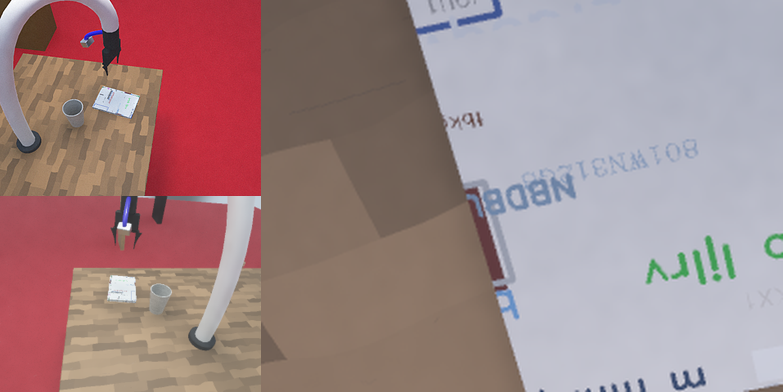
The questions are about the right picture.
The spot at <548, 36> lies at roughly 12 in from the camera.
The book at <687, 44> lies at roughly 11 in from the camera.
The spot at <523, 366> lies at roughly 13 in from the camera.
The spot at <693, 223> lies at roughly 12 in from the camera.
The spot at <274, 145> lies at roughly 13 in from the camera.
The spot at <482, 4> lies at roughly 12 in from the camera.
